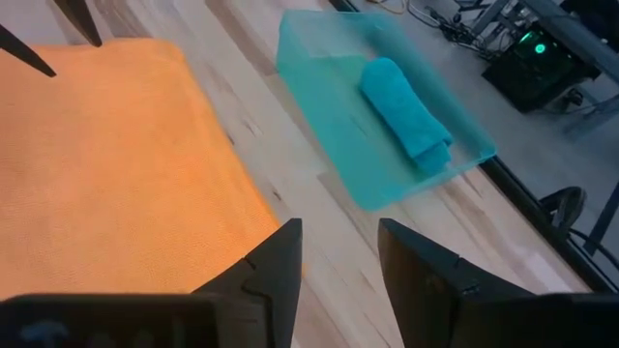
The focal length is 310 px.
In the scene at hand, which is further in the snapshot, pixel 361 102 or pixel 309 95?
pixel 361 102

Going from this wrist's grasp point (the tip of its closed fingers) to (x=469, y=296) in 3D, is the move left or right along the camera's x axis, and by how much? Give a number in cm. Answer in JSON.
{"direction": "right", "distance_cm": 1.9}

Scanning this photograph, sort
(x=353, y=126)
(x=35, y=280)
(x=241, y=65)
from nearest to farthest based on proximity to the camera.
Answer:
1. (x=35, y=280)
2. (x=353, y=126)
3. (x=241, y=65)

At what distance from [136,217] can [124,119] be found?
0.102 meters

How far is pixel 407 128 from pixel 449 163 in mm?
66

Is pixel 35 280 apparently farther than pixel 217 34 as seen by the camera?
No

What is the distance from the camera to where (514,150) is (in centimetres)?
200.0

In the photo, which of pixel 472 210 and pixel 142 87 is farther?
pixel 472 210

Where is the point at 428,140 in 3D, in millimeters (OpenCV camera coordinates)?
(141, -42, 373)

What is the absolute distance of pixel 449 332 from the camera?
0.062m

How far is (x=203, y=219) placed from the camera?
0.891ft

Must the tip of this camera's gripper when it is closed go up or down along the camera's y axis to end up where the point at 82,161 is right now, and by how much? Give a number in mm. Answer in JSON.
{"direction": "up", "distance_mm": 30}

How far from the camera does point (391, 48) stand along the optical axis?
46.1 cm

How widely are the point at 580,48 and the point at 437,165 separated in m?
2.491

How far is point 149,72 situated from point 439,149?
334mm

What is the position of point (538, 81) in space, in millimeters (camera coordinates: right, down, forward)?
(1613, -667, 2203)

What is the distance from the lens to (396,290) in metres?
0.089

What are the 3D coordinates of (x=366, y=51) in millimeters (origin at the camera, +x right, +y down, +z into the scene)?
(86, -192, 484)

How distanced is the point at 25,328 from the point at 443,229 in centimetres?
38.0

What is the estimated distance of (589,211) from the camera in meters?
1.929

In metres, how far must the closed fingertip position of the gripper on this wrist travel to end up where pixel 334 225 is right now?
0.209

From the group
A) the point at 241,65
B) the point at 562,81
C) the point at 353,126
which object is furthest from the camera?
the point at 562,81

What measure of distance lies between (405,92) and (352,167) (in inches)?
5.82

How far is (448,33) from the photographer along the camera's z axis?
2.566 meters

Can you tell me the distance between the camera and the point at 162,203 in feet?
0.875

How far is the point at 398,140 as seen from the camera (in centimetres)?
41.5

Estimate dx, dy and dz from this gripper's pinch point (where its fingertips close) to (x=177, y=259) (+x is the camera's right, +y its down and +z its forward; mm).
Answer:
(-115, 48, 138)
